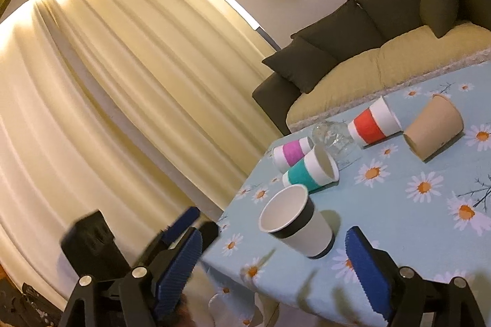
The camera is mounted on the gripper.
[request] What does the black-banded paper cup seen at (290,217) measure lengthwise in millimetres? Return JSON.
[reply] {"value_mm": 103}
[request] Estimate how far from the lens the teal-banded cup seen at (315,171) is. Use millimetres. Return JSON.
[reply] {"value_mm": 347}
